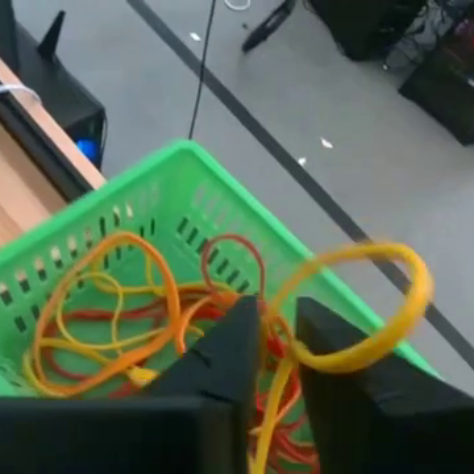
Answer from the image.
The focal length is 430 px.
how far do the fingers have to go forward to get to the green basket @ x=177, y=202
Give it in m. 0.095 m
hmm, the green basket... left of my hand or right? left
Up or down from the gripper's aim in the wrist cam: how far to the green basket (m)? up: 0.003 m
